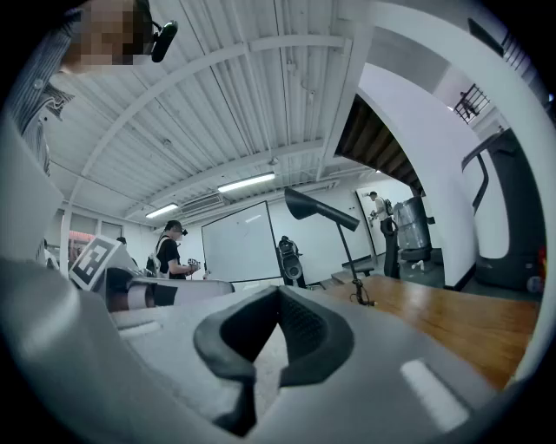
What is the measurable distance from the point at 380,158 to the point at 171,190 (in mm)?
4560

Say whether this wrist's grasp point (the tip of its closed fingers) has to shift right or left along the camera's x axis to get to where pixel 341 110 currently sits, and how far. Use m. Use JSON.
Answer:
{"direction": "right", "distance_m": 0.896}

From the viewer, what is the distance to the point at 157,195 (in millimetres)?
2463

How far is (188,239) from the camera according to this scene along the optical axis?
3822 mm

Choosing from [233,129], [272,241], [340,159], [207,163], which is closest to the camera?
[272,241]

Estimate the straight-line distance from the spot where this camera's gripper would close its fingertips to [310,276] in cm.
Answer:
364.7

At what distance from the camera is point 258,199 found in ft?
12.319

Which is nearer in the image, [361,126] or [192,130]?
[192,130]

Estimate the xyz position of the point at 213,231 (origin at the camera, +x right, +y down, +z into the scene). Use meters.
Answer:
(-0.977, 0.174, 1.834)

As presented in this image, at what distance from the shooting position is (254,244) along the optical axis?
5.104 feet

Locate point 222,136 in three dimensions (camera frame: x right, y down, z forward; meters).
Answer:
(-0.899, -1.350, 1.806)

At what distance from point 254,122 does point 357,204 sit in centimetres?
359.0

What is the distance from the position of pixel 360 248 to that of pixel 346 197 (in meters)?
1.604

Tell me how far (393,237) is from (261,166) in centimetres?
266.5

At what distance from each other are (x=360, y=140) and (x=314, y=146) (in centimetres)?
89.6

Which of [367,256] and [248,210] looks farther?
[367,256]

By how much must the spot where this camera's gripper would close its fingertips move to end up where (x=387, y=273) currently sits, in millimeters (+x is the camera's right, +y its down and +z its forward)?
(1039, 453, 874)

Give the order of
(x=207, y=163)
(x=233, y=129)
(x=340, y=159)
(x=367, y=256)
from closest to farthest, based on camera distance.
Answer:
1. (x=233, y=129)
2. (x=207, y=163)
3. (x=340, y=159)
4. (x=367, y=256)

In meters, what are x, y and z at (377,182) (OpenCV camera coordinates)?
(3.382, -1.300, 3.789)

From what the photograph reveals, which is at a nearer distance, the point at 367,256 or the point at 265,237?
the point at 265,237

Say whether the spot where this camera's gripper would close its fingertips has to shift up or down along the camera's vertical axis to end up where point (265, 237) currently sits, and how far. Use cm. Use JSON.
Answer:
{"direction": "down", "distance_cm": 14.5}

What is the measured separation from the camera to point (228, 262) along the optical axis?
65.02 inches

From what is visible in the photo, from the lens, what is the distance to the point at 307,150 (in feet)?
7.525

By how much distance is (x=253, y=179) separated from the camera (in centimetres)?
249.1

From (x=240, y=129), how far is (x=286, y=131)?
0.773 meters

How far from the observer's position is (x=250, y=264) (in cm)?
153.1

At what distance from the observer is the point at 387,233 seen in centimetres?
93.5
